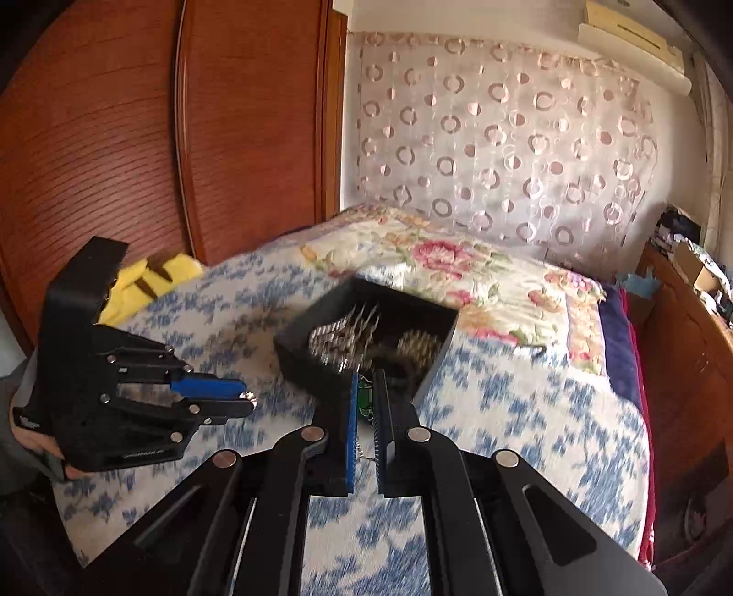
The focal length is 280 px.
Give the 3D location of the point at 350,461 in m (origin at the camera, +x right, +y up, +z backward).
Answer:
(-0.004, -0.043, -0.072)

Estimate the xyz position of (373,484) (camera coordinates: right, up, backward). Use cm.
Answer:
(0.6, -13.2, -18.4)

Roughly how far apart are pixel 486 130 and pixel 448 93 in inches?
14.84

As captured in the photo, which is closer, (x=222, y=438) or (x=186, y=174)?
(x=222, y=438)

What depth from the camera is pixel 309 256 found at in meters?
0.978

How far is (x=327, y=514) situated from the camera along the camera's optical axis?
0.163 m

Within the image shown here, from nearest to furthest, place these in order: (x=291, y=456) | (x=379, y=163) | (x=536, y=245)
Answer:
(x=291, y=456) → (x=536, y=245) → (x=379, y=163)

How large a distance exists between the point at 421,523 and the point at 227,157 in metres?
1.105

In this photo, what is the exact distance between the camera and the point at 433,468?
0.065 metres

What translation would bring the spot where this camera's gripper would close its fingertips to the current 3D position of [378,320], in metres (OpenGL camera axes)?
(0.014, 0.025, -0.183)

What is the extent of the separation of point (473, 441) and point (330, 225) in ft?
3.816

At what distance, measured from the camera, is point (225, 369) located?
26.8 cm

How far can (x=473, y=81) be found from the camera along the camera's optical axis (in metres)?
1.339

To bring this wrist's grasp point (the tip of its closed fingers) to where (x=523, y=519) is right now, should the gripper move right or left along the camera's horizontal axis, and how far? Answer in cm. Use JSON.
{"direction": "right", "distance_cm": 3.6}

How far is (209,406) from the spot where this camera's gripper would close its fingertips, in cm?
11.4

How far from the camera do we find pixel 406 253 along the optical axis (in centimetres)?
114.7

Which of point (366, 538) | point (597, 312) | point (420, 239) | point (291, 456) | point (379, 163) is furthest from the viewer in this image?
point (379, 163)

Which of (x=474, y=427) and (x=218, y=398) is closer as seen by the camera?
(x=218, y=398)

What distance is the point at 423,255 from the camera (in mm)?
1136

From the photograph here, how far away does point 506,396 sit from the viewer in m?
0.248

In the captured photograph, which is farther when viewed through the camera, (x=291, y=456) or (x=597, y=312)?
(x=597, y=312)

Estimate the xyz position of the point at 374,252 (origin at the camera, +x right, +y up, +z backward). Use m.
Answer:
(0.039, 0.233, -1.139)

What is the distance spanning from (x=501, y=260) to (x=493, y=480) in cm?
124.8

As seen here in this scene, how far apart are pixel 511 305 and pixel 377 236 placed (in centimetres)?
66.0

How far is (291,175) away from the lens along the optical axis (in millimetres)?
1140

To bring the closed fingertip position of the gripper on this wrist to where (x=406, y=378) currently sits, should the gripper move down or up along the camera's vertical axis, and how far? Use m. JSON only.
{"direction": "down", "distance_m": 0.026}

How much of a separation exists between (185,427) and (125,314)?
0.544m
